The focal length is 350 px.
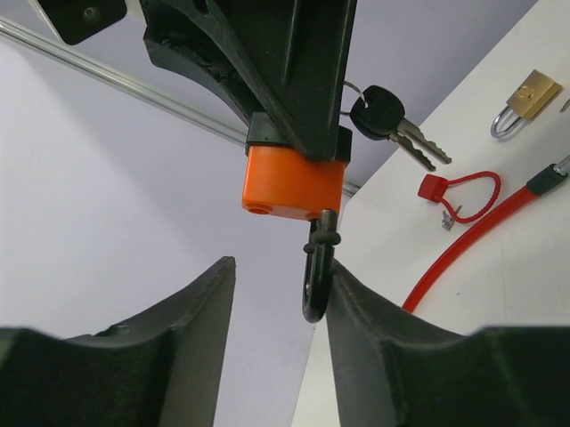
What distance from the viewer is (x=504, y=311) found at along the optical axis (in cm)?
28.4

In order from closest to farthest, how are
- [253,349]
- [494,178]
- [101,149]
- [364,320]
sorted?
[364,320] → [494,178] → [253,349] → [101,149]

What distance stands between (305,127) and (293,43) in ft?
0.118

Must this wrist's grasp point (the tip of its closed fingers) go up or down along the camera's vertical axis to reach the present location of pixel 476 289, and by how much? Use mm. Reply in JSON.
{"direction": "down", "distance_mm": 49}

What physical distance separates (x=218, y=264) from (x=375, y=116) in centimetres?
9.5

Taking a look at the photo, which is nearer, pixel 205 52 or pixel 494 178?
pixel 205 52

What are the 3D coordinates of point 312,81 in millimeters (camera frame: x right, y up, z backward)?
(10, 56, -140)

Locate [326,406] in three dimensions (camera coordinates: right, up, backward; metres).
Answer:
(0.059, -0.281, -0.513)

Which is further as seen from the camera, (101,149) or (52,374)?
(101,149)

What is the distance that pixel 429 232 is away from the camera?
0.445 metres

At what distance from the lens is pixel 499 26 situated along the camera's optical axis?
509 mm

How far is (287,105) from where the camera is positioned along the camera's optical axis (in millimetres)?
138

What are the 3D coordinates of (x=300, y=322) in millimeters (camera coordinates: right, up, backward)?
(27, -211, -702)

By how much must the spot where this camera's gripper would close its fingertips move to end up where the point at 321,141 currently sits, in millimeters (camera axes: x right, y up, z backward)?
(17, 49, 12)

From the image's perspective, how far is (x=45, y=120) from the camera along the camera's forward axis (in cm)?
71.1

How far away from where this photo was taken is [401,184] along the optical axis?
1.963 feet

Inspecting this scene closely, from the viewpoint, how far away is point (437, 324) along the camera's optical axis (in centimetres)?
35.6

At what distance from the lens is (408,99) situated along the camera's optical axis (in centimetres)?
64.9

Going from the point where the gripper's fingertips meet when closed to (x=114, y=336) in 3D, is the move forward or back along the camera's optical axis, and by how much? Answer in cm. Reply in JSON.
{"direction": "back", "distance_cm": 8.5}

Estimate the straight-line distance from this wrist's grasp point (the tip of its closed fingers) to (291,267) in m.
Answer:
0.608

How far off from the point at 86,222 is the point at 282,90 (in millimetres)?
636

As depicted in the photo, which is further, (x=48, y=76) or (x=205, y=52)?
(x=48, y=76)

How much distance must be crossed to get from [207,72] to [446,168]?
39.3cm

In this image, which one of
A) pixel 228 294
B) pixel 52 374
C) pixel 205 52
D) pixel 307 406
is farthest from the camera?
pixel 307 406

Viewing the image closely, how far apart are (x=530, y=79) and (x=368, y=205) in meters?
0.392

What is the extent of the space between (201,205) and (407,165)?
0.423m

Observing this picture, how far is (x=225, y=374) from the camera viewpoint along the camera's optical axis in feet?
2.012
